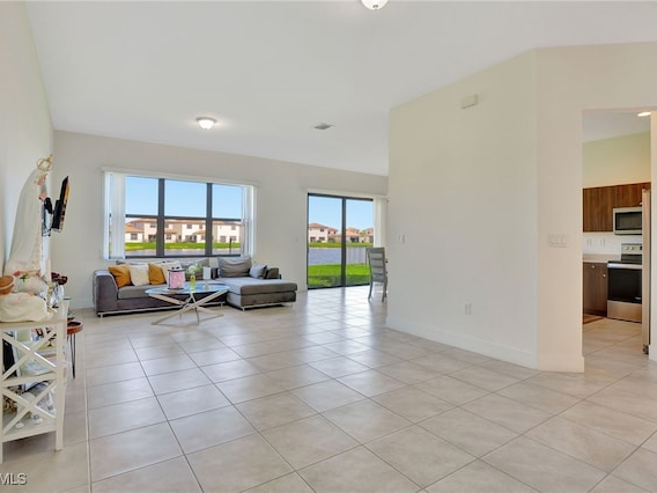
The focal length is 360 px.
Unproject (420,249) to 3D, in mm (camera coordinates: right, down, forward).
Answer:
(1098, 35, 4375)

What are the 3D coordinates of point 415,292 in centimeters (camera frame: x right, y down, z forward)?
(105, 56, 442)

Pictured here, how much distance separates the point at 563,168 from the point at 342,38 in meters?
2.23

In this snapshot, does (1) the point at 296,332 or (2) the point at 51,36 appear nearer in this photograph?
(2) the point at 51,36

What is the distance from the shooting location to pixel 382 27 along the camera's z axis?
9.57 feet

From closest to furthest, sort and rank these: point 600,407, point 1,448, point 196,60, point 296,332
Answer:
point 1,448
point 600,407
point 196,60
point 296,332

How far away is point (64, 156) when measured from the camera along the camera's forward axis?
18.4ft

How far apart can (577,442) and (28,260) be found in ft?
11.3

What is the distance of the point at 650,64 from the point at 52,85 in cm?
586

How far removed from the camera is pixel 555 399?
2701 millimetres

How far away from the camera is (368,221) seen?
31.5 feet

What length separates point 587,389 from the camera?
2.90 metres

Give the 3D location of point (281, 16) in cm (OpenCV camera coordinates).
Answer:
(-36, -177, 277)

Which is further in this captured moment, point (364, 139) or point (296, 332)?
point (364, 139)

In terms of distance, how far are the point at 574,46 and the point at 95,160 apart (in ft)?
21.5

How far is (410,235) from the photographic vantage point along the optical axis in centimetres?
451

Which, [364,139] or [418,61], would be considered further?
[364,139]

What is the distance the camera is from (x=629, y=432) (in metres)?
2.27

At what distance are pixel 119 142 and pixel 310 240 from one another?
430 centimetres

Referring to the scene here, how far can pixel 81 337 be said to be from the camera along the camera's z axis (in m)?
4.10

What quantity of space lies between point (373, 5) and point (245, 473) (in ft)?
9.86

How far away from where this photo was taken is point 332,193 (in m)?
8.73

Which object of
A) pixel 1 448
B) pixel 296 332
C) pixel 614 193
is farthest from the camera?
pixel 614 193
